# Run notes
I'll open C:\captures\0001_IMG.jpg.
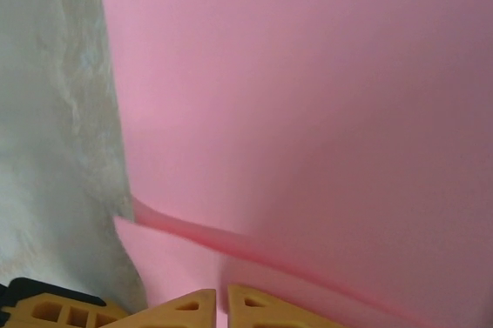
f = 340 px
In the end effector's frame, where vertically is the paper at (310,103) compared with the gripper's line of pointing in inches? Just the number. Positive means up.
2.2
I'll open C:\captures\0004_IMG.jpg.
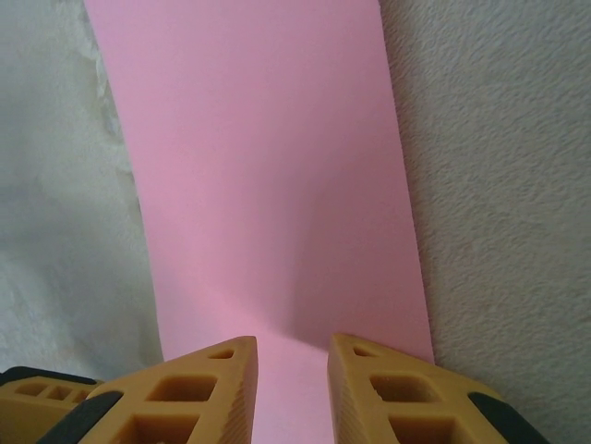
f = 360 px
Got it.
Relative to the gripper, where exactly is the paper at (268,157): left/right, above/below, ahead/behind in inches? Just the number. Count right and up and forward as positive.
[-0.3, 1.8, 0.7]
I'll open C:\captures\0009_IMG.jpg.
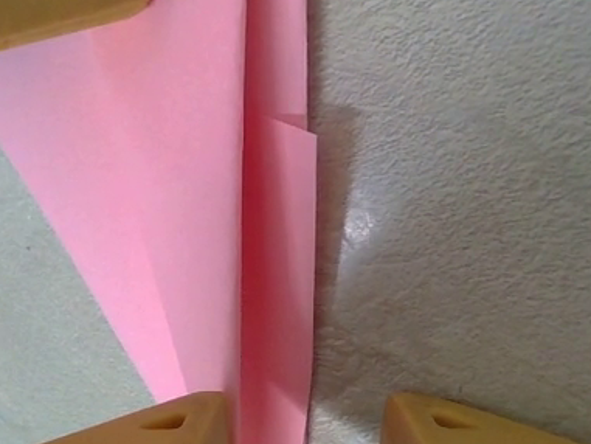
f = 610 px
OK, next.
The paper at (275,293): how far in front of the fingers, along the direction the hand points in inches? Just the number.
0.4
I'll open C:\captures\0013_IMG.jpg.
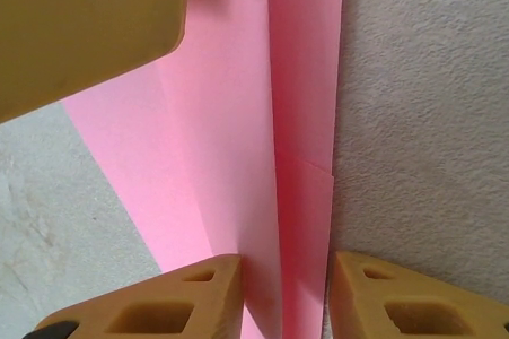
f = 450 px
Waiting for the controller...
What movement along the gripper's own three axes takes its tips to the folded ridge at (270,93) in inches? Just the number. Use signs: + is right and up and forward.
[-0.2, 1.4, 0.4]
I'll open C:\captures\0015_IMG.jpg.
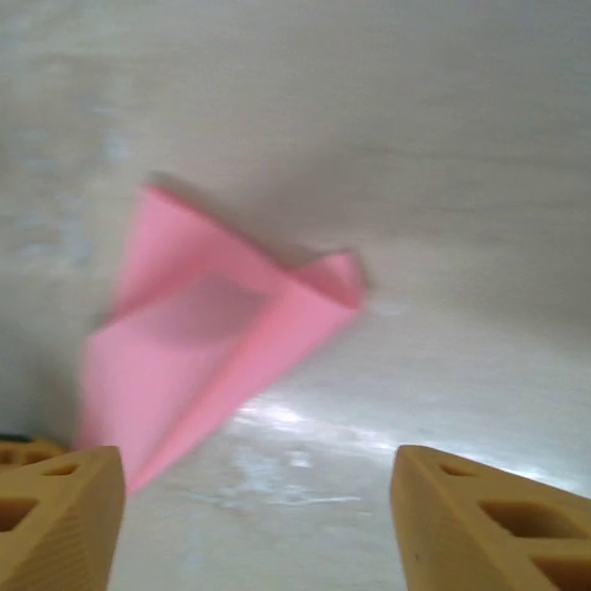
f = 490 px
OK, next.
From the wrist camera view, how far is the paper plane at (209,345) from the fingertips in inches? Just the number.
2.7
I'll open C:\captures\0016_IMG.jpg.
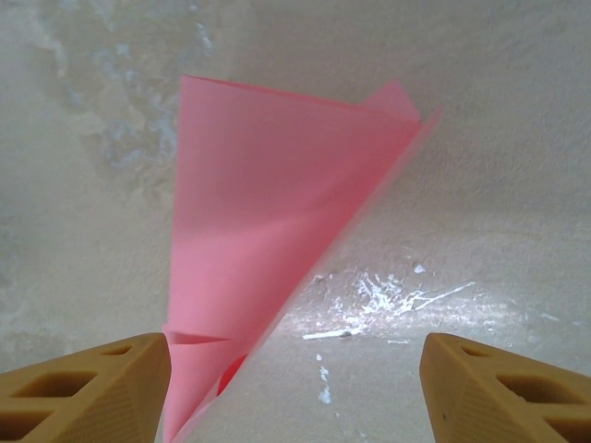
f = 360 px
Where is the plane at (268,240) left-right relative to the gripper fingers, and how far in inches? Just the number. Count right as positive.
-0.5
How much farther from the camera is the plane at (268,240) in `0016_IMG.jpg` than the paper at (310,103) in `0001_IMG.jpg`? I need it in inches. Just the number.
3.3
